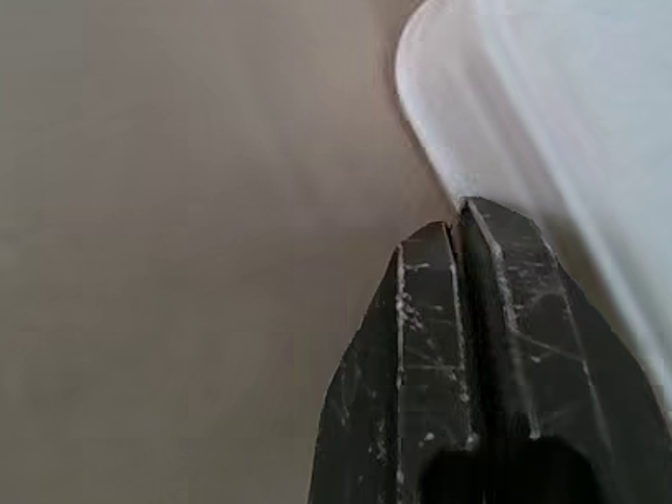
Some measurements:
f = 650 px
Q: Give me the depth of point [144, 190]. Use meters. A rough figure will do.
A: 0.11
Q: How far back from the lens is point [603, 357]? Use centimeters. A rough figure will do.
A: 6
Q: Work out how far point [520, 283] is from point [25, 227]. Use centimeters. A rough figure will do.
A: 7
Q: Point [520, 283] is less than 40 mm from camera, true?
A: Nope.
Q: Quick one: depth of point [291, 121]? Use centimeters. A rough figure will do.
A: 11
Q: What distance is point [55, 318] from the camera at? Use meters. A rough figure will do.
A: 0.10
